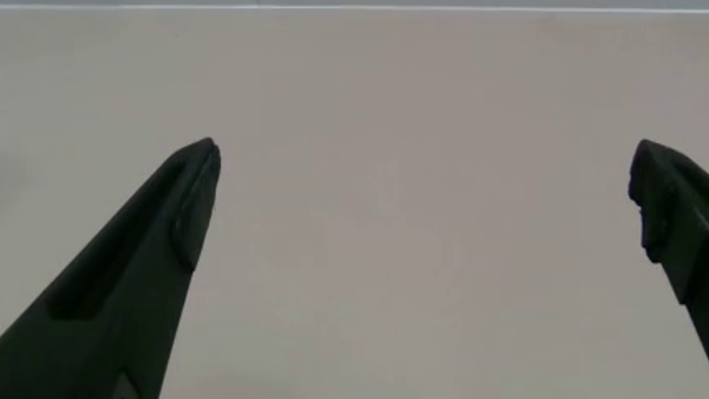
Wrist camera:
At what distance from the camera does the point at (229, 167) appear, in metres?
0.471 m
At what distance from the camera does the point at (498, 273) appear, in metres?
0.377 m
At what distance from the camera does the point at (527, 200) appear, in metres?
0.423 m
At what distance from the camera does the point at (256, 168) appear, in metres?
0.468 m
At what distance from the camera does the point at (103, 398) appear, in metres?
0.073 m
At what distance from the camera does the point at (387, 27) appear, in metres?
0.627 m
